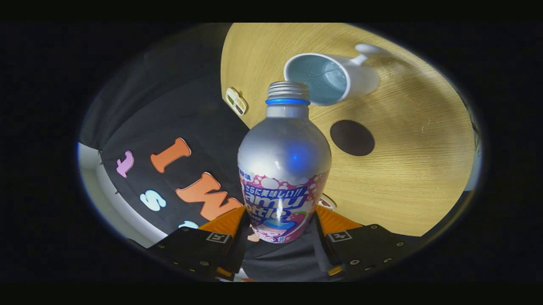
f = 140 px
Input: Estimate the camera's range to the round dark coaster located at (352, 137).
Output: That's 24.6 cm.
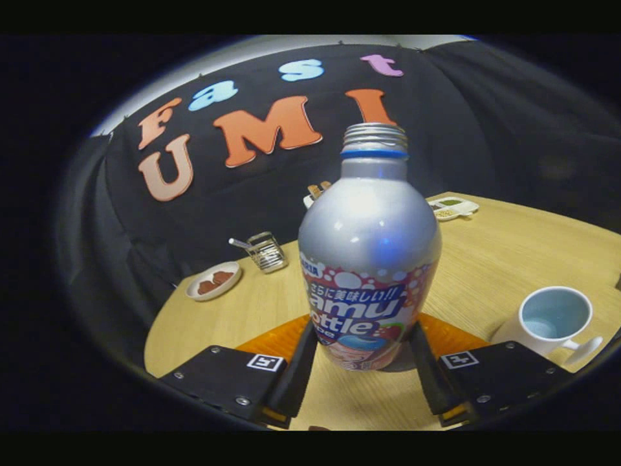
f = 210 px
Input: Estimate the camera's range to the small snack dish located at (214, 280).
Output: That's 60.0 cm.
